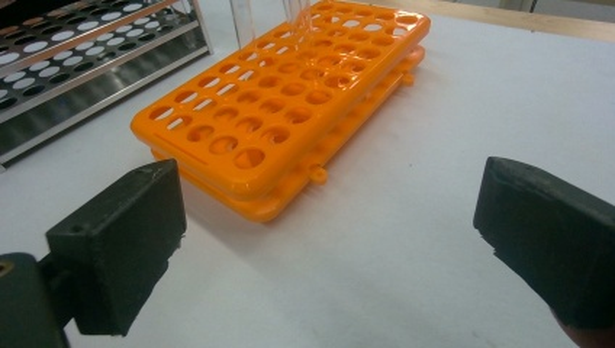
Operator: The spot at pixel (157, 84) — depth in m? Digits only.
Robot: 0.347
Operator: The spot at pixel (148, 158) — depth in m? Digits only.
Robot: 0.264
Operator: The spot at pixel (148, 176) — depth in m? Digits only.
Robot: 0.077
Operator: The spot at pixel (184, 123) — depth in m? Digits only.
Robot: 0.221
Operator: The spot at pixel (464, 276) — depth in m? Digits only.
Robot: 0.170
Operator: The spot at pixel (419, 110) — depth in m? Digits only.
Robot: 0.271
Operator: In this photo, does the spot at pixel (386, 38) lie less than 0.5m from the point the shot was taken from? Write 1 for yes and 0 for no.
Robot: 1
